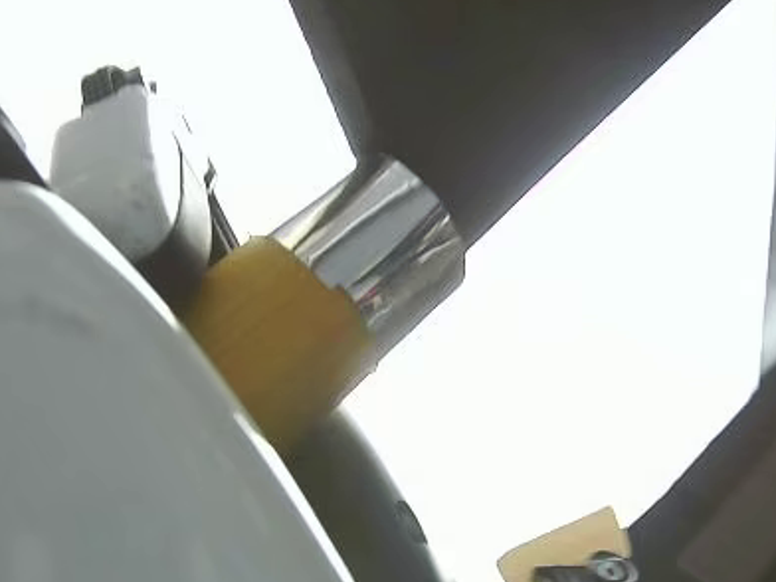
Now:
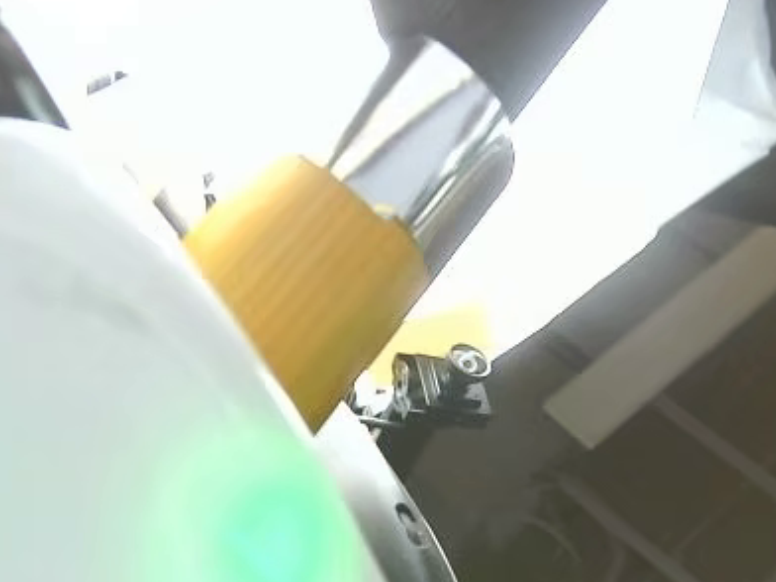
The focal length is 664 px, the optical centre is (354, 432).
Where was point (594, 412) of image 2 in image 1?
[731, 563]
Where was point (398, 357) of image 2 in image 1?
[538, 571]
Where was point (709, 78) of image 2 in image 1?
[775, 241]
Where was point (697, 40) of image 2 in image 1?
[754, 214]
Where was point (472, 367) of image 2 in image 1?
[615, 574]
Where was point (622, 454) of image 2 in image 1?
out of view
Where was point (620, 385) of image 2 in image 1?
[752, 530]
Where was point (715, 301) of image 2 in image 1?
out of view
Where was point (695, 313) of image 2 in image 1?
out of view
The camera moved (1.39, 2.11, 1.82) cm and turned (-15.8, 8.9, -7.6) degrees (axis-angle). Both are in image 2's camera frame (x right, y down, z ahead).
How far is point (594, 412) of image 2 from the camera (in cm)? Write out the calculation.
Match in image 1: (731, 563)
Lens distortion: too large to triangulate
Depth by eye ≈ 224.0 cm
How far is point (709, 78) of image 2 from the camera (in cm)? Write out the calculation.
Match in image 1: (775, 241)
Lens distortion: too large to triangulate
Depth by eye ≈ 55.7 cm
